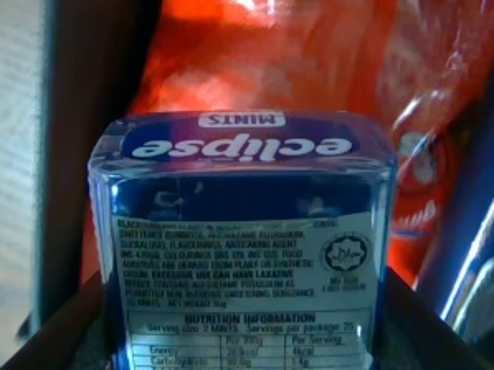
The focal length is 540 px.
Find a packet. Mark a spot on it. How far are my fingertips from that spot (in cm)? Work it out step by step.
Where the fingertips would meet: pixel (235, 310), depth ~ 9.5 cm
Packet: pixel (243, 195), depth ~ 6.7 cm
Forward = object depth - fingertip depth = 6.7 - 9.5 = -2.8 cm
Right of the fingertips ~ 0.1 cm
Down from the fingertips ~ -2.5 cm
Straight-line distance = sqrt(forward**2 + right**2 + down**2) = sqrt((-2.8)**2 + 0.1**2 + (-2.5)**2) = 3.8 cm
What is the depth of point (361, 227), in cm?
6.8
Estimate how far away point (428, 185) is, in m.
0.121
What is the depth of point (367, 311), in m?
0.071
